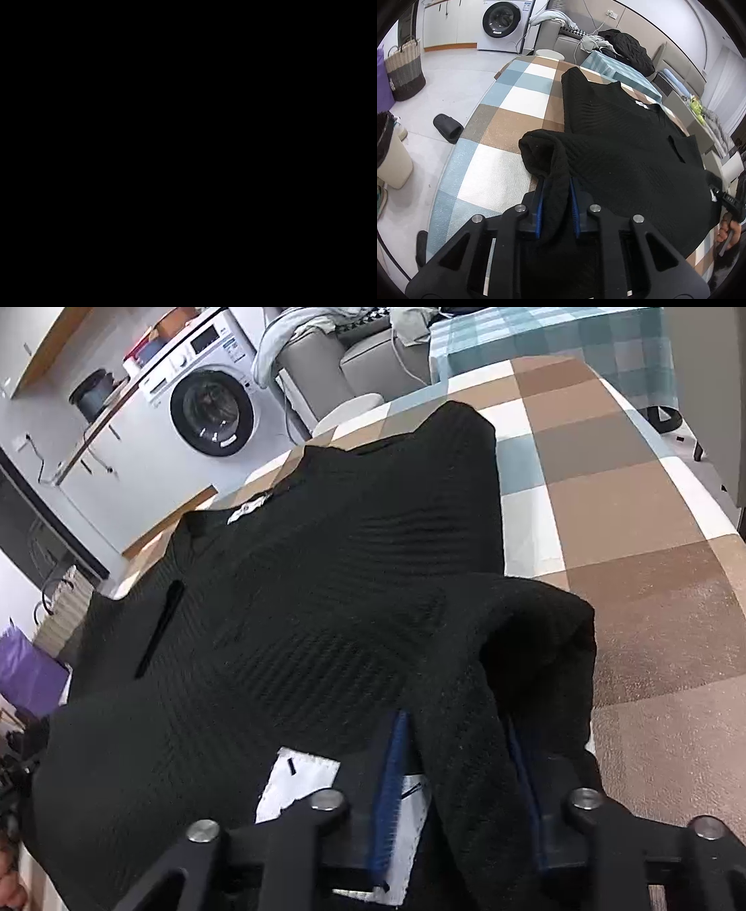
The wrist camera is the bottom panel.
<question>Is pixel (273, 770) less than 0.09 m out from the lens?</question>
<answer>No.</answer>
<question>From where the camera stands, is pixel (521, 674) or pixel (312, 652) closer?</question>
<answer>Pixel (521, 674).</answer>
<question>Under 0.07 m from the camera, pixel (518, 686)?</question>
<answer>No.</answer>
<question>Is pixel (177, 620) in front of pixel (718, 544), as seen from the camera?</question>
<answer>No.</answer>
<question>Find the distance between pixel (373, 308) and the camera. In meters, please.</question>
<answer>1.390 m.</answer>
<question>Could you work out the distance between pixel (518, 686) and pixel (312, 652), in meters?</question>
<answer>0.084 m.</answer>
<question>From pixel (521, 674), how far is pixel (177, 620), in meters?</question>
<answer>0.276 m.</answer>
